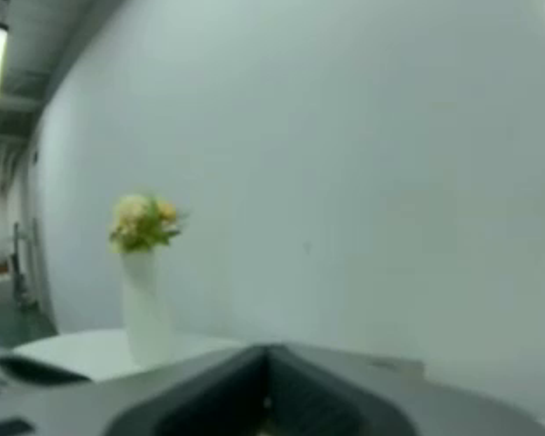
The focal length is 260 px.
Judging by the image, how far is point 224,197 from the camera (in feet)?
2.03

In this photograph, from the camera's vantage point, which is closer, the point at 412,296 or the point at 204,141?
the point at 412,296

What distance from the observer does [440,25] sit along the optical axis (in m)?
0.34

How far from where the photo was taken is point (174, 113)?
725mm

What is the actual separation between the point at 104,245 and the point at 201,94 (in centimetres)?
83.5

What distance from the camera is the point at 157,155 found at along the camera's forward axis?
2.563 ft

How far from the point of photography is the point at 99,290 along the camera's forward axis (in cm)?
115.6

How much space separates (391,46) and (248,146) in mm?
341

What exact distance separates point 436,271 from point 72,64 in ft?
7.75

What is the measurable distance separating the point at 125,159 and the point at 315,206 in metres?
0.79

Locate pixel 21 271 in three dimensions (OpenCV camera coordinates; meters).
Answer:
(-3.339, 0.716, 2.699)

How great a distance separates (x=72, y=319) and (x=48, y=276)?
0.80 m

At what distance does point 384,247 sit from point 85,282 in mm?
1540

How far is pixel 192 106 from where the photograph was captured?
678mm

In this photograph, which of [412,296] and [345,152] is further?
[345,152]

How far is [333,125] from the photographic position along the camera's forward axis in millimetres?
457

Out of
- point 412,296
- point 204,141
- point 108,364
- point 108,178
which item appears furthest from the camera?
point 108,178

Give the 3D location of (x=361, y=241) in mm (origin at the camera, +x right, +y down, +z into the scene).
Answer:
(151, 40, 438)

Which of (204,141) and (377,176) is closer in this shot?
(377,176)

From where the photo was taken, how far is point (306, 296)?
0.50 metres

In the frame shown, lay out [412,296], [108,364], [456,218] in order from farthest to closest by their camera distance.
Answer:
[108,364] → [412,296] → [456,218]

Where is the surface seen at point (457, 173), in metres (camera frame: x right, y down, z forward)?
(0.275, -0.067, 0.347)

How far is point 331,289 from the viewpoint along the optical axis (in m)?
0.47
